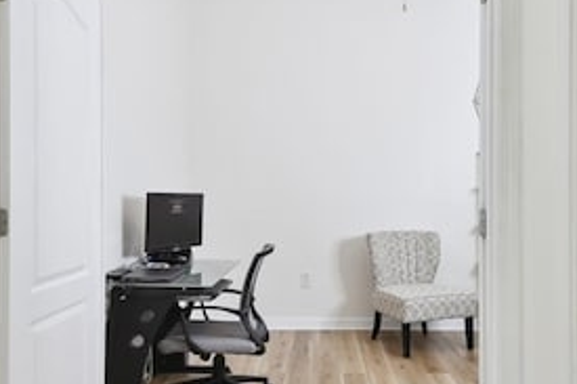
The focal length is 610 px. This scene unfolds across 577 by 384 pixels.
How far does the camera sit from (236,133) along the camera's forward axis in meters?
5.33

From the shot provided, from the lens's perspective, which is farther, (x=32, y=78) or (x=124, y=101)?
(x=124, y=101)

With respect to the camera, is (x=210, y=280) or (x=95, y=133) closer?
(x=95, y=133)

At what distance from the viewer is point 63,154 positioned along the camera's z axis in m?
2.34

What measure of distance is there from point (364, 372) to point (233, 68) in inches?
109

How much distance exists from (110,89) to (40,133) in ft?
4.06

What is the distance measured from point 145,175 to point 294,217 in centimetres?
158

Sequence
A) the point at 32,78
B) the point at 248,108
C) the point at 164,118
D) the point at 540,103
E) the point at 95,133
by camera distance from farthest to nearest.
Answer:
the point at 248,108, the point at 164,118, the point at 95,133, the point at 32,78, the point at 540,103

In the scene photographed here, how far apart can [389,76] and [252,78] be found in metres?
1.17

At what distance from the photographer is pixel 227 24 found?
5334 mm

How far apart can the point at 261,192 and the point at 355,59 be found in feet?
4.59

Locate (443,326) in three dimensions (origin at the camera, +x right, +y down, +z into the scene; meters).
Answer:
(1.34, 1.15, 5.18)

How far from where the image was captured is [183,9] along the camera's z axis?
16.9ft

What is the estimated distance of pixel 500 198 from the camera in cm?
175

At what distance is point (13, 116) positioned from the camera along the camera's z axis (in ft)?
6.48

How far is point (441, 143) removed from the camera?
5.22m

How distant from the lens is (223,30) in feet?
17.5

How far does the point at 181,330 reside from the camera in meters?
3.30

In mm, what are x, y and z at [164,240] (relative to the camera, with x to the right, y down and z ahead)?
(-747, 295, 3779)

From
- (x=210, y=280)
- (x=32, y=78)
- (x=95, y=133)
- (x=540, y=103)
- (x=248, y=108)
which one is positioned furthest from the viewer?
(x=248, y=108)

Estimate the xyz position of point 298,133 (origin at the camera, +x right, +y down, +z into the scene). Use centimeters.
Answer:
(10, -51, 531)

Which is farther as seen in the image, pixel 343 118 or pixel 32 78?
pixel 343 118

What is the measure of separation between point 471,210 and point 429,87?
1.12 meters
